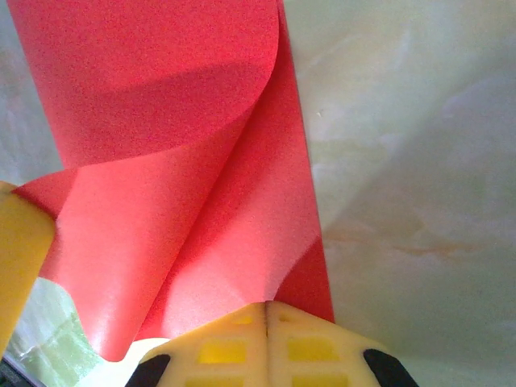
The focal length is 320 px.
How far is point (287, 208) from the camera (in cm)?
7.7
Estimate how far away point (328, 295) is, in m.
0.080
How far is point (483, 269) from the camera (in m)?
0.058
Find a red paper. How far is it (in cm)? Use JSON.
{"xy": [181, 203], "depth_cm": 8.1}
